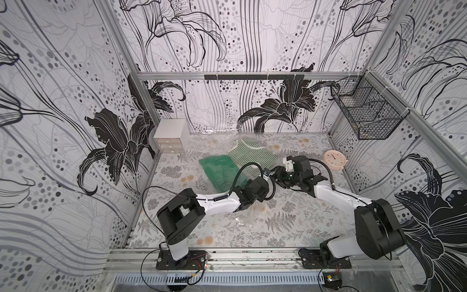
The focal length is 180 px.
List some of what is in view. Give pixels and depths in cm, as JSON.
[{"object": "white three-drawer organizer", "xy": [171, 135], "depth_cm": 102.5}]
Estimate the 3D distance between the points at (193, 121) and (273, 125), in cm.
54.7
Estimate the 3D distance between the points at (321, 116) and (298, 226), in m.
0.721
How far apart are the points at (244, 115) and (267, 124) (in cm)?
18.3
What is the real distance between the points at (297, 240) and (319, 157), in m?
0.525
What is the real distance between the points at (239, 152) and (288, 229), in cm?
51.8
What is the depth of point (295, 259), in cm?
76.1
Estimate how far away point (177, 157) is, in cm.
110.8
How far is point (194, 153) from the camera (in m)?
1.130
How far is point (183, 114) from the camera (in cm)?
115.2
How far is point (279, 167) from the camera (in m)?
0.815
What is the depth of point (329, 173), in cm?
66.8
